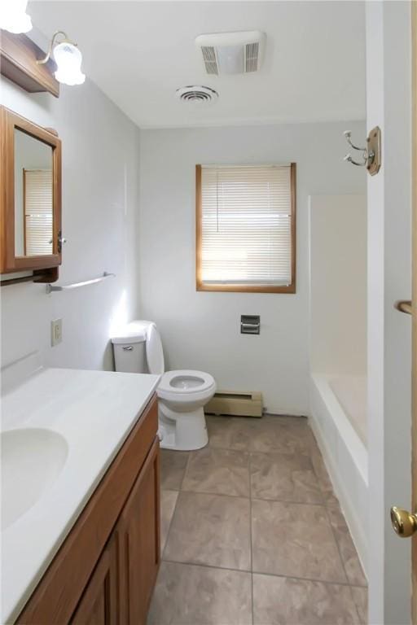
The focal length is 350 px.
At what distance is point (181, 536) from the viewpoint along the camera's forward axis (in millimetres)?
1676

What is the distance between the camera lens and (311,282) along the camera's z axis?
277 cm

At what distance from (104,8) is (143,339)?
1.76 meters

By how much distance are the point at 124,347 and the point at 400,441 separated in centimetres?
176

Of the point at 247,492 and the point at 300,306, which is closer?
the point at 247,492

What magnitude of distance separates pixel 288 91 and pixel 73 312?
192 centimetres

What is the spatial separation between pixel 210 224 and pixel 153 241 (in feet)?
1.65

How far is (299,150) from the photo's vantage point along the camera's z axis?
275cm

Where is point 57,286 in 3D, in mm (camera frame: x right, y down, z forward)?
(-738, -129, 1700)

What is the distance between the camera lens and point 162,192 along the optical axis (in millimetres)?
2906

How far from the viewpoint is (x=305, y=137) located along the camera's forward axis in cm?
273

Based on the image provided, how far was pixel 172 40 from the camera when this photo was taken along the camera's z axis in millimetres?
1705

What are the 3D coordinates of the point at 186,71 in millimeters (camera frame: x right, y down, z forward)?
(-128, -1375, 1983)

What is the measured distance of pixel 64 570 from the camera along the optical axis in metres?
0.64

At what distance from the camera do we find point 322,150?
2723mm

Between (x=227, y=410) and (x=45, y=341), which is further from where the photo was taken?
(x=227, y=410)

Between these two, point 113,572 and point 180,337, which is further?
point 180,337

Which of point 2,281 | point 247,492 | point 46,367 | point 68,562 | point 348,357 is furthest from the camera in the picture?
point 348,357

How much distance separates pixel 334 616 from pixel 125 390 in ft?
3.76

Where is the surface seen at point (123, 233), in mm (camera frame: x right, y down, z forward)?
(-629, -580, 2572)

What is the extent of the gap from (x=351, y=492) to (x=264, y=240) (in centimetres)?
187

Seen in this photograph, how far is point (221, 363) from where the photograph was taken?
117 inches

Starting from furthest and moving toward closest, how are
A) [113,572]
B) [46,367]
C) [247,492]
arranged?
[247,492] → [46,367] → [113,572]
